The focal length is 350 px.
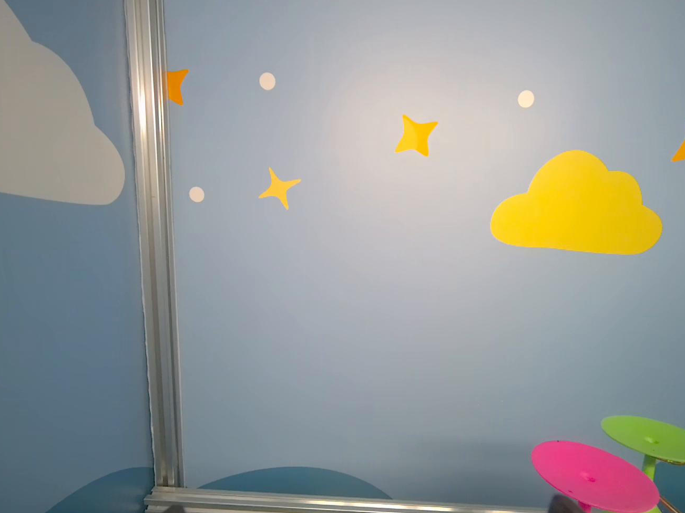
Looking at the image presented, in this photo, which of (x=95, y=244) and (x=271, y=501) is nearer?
(x=95, y=244)

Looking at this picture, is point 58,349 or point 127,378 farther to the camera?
point 127,378

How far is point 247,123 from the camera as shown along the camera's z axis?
1.715 feet

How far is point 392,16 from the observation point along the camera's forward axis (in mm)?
503

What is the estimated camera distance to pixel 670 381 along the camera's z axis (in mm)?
509

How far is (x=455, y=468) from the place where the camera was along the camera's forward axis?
0.535 meters

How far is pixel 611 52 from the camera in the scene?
19.24 inches

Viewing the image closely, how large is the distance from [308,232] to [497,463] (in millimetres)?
463

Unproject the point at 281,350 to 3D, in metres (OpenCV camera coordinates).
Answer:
(-0.093, 0.139, 0.538)

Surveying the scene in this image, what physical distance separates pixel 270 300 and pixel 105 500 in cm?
31.5

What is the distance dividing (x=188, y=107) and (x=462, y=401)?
562 mm

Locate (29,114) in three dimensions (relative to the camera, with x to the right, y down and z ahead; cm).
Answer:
(-28.5, -11.7, 36.9)

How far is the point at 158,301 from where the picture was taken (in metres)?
0.522

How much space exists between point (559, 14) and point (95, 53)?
559mm

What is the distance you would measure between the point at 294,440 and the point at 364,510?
150 mm

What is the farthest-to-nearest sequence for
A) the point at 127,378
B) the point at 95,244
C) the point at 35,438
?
the point at 127,378
the point at 95,244
the point at 35,438

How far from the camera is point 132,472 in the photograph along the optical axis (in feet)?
1.604

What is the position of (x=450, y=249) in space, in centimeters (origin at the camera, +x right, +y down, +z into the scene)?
(15.9, -0.5, 51.6)

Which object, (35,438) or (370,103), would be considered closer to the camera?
(35,438)

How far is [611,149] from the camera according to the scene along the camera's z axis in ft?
1.626

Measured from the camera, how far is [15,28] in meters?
0.362

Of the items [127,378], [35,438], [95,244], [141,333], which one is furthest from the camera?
[141,333]

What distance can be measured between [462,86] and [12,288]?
1.773ft
